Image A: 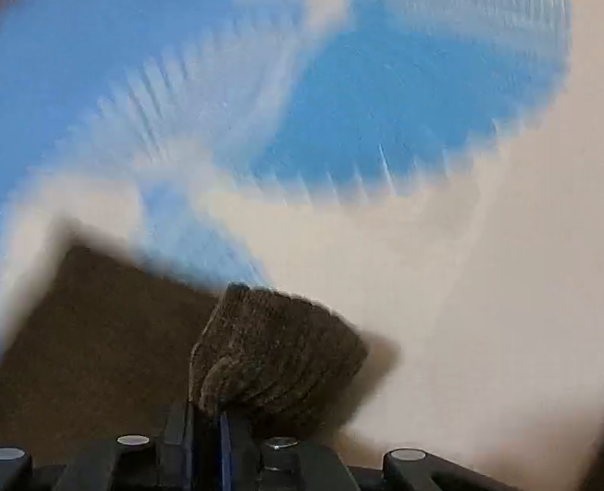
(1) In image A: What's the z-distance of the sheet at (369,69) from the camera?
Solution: About 330 millimetres.
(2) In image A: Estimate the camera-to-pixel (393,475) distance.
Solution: About 87 millimetres.
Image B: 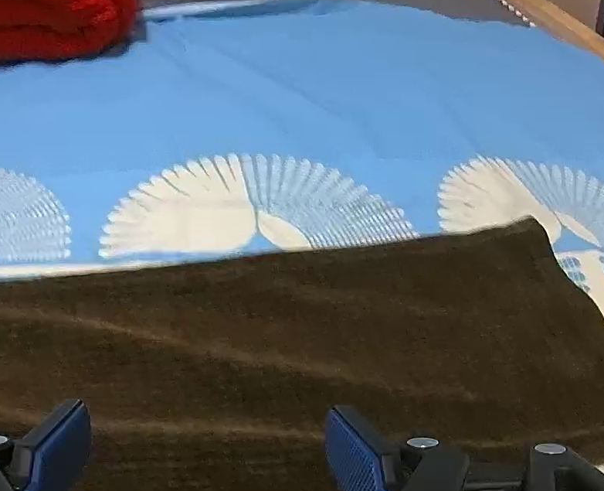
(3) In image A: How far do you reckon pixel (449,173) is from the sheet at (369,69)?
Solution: Estimated: 101 millimetres.
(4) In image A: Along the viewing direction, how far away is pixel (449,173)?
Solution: Depth: 262 millimetres.
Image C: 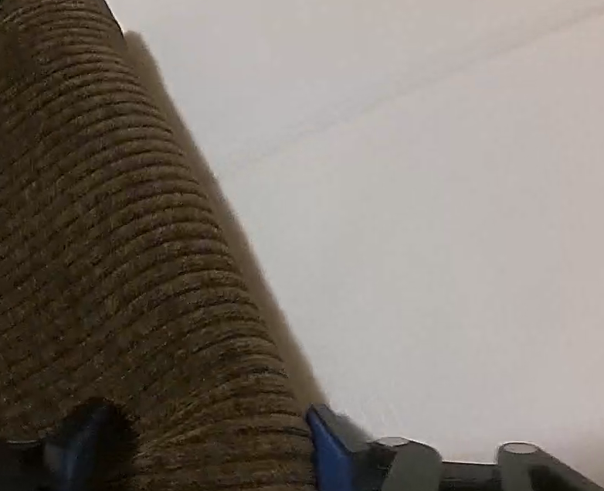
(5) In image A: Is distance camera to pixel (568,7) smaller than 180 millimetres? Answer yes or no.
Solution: No.
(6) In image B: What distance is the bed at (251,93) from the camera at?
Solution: Depth: 699 millimetres.
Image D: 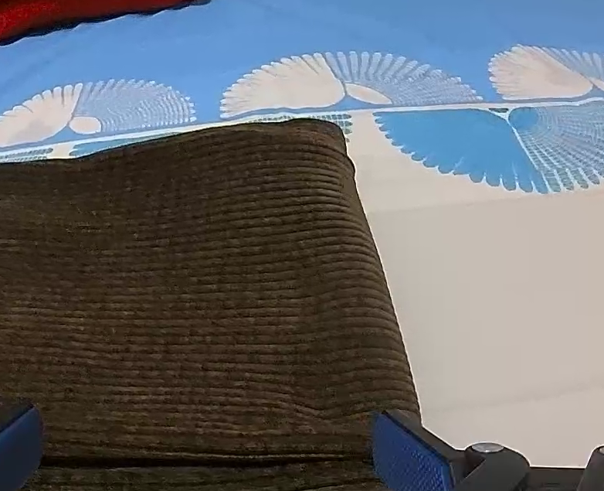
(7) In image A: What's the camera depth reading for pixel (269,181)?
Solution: Approximately 304 millimetres.
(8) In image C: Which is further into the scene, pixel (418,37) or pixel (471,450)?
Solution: That would be pixel (418,37).
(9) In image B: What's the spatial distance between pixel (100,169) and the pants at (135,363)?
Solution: The distance is about 258 millimetres.
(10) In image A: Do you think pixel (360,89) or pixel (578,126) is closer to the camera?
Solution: Pixel (578,126) sits closer.
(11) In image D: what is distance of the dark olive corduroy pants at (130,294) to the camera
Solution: Roughly 305 millimetres from the viewpoint.
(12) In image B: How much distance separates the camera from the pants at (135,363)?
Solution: Maybe 364 millimetres.
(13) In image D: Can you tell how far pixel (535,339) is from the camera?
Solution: It's 330 millimetres away.
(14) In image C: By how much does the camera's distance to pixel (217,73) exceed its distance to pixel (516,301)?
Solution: 64 millimetres more distance.
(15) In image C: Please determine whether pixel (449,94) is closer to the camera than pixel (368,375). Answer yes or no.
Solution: No.
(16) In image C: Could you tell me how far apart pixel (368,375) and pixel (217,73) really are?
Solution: Just about 147 millimetres.
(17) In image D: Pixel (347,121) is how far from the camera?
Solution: Roughly 547 millimetres from the viewpoint.
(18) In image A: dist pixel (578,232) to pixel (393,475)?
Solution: 170 millimetres or so.
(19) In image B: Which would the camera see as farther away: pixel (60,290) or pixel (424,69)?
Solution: Pixel (424,69).
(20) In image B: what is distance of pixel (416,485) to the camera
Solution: Close to 82 millimetres.
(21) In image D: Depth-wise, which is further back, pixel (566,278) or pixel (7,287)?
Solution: Farther: pixel (566,278)
